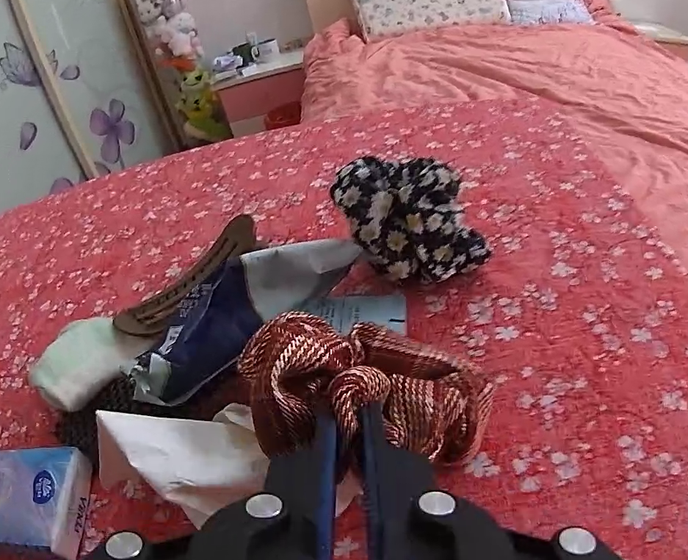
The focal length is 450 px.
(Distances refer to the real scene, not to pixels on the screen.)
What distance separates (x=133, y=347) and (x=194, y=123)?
2073 mm

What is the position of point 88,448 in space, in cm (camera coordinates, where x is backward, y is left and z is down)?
(-17.9, 12.1, 7.8)

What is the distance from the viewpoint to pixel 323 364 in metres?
0.124

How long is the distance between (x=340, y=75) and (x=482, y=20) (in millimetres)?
787

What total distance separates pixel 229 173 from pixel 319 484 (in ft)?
1.081

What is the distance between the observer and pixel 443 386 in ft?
0.435

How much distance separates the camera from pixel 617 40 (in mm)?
1364

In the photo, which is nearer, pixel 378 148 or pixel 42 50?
pixel 378 148

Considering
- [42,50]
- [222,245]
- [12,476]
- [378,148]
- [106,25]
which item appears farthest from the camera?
[106,25]

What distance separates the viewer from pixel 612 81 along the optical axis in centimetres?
107.0

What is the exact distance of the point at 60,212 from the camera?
0.423m

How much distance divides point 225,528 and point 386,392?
6.6 cm

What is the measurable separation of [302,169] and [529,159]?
0.565ft

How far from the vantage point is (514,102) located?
1.263 feet

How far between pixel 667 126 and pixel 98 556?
119.1 cm

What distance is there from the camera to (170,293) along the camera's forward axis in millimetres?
241

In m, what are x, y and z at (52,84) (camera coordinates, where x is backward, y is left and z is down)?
(-1.239, 1.016, -0.696)

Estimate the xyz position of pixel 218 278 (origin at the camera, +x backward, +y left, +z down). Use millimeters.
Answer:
(-173, 49, -1)

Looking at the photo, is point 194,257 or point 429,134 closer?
point 194,257

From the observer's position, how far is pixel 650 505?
11.9 centimetres

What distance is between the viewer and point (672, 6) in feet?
5.572

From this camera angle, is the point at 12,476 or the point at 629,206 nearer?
the point at 12,476

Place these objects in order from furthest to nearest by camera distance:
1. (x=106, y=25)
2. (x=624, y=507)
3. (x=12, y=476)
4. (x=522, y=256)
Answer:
(x=106, y=25), (x=522, y=256), (x=12, y=476), (x=624, y=507)
